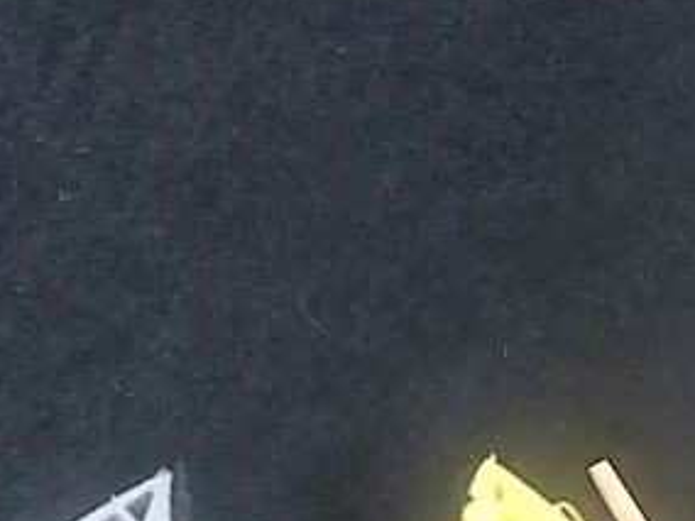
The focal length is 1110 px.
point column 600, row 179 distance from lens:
0.213 meters
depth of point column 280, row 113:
0.202 meters
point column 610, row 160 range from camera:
0.215 meters
